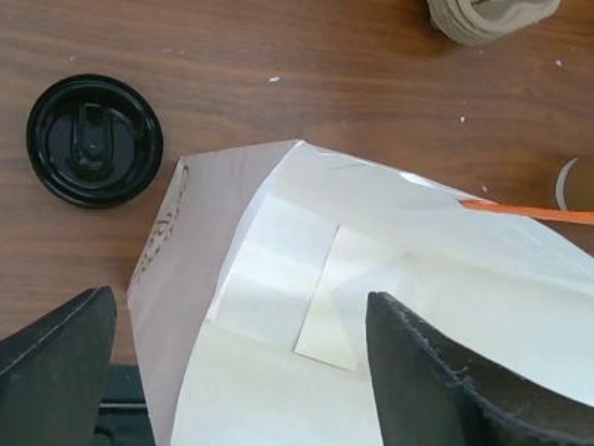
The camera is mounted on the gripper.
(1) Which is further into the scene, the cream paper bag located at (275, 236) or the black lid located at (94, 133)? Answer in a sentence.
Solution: In this photo, of the cream paper bag located at (275, 236) and the black lid located at (94, 133), the more distant one is the cream paper bag.
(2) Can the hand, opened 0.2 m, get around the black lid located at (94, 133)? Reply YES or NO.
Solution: YES
